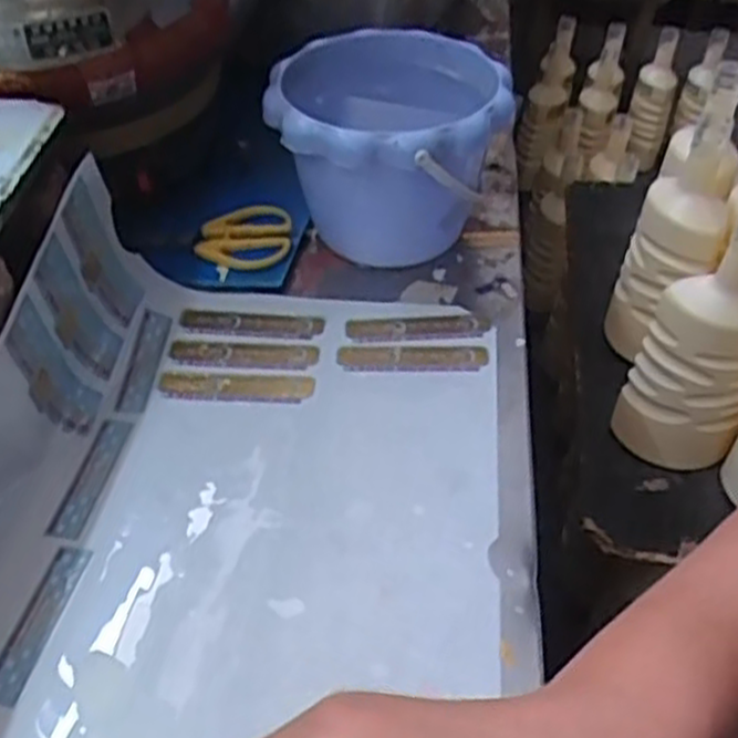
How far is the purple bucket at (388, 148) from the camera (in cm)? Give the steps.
Opposite edges: (262, 118), (514, 118)
Real size: about 17.1 cm
Size in the image = 514 - 262 = 252 px
Focal length: about 870 px
Distance = focal length * real size / size in the image = 870 * 17.1 / 252 = 59.0 cm
